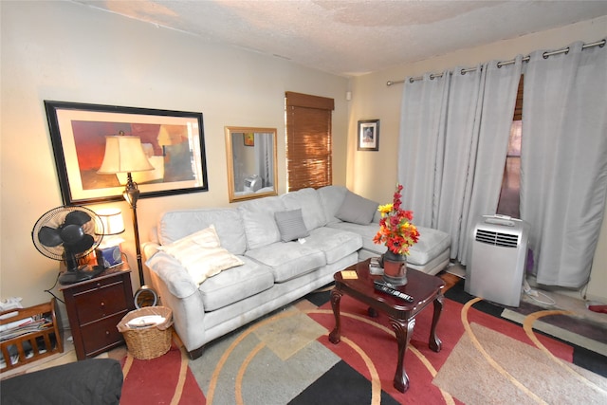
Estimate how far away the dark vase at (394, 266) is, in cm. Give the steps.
Endpoints: (393, 252), (393, 285)
True span ≈ 22.6 cm
Apparent span = 285 - 252 = 33 px
Focal length ≈ 270 px
Distance = focal length · true span / apparent span = 270 · 22.6 / 33 = 184.9 cm
